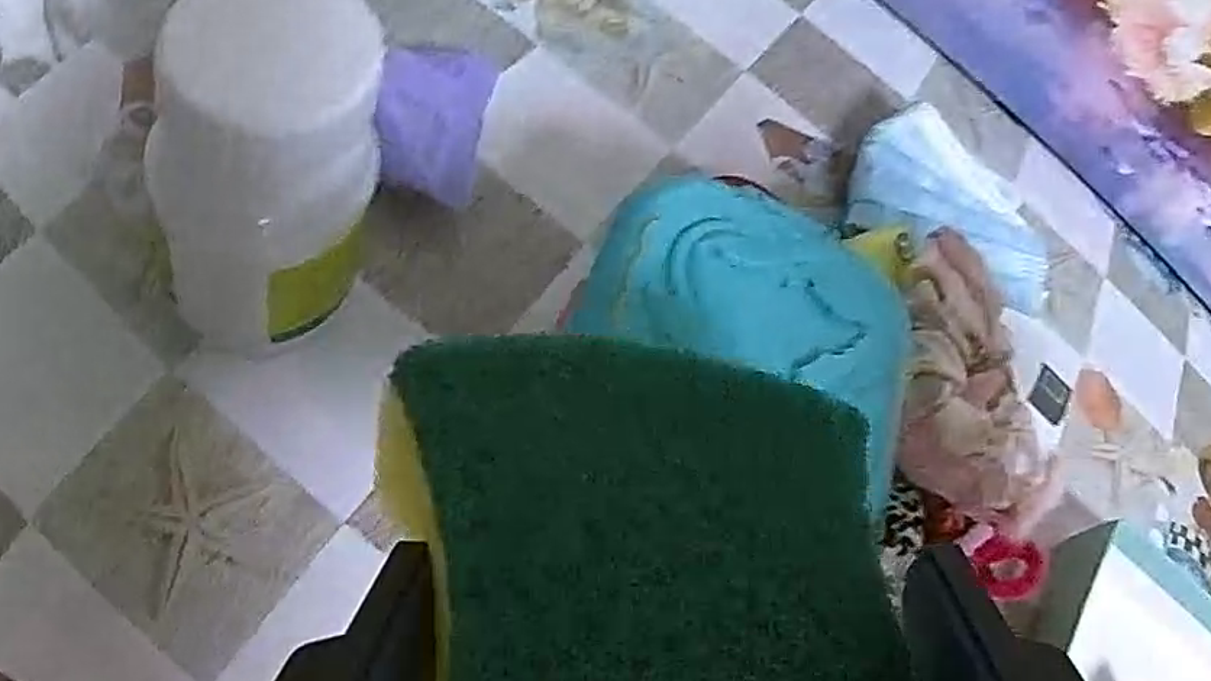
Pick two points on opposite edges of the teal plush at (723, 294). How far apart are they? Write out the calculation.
Actual size ≈ 8.2 cm
Edge pixels: (610, 224), (899, 404)
Apparent size = √((899 - 610)² + (404 - 224)²) = 340 px
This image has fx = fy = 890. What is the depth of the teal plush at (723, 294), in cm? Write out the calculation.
Depth = focal length · actual size / apparent size = 890 · 8.2 / 340 = 21.5 cm
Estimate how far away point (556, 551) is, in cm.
10.8
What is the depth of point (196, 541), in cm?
20.8
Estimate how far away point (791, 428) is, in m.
0.130
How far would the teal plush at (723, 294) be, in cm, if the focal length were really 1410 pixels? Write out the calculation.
Depth = focal length · actual size / apparent size = 1410 · 8.2 / 340 = 34.0 cm
